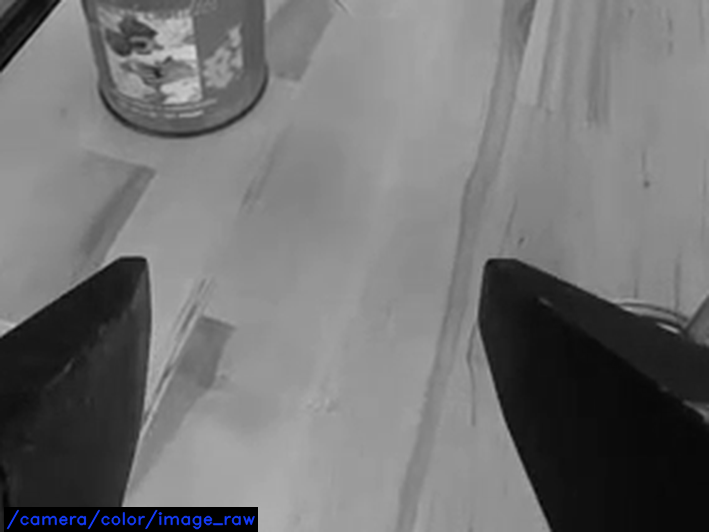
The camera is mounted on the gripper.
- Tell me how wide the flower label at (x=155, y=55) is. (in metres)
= 0.055
